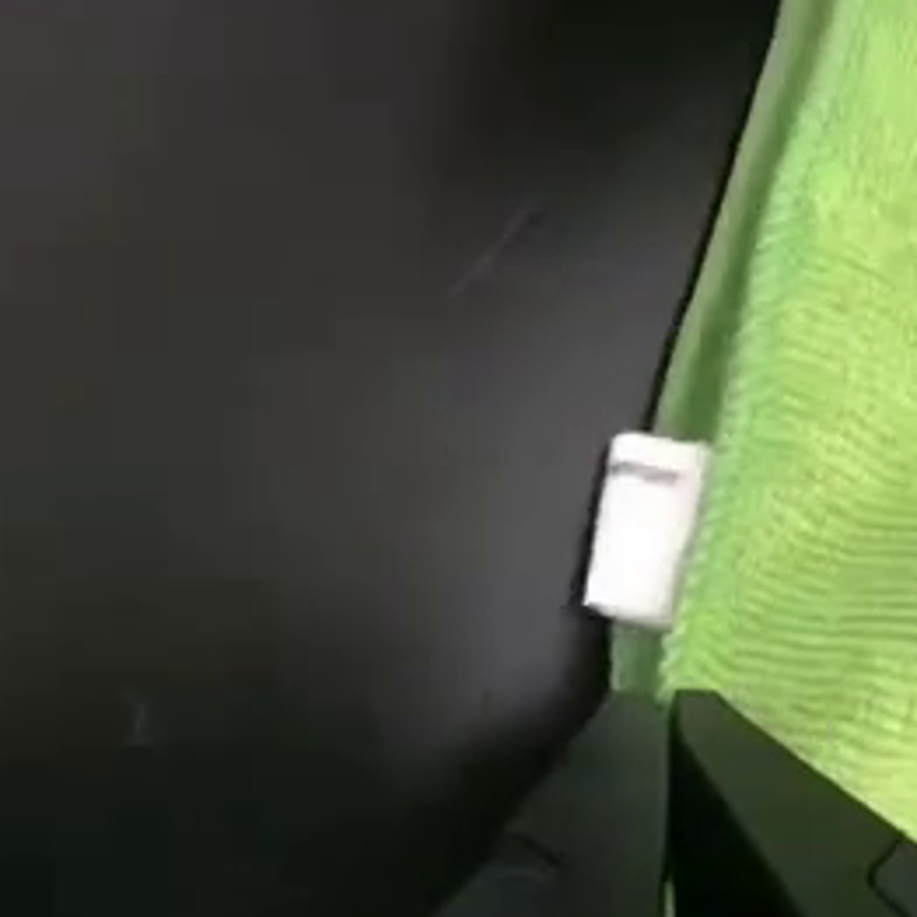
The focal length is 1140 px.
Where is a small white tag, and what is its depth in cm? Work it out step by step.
Pixel: (656, 467)
Endpoints: (625, 622), (662, 440)
Size in the image = sqrt((662 - 625)^2 + (622 - 440)^2) = 186 px
Physical size ≈ 2.1 cm
Depth = focal length * physical size / size in the image = 1140 * 2.1 / 186 = 12.9 cm
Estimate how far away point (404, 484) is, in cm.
13.1
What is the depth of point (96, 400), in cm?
12.6
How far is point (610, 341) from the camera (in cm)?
13.9
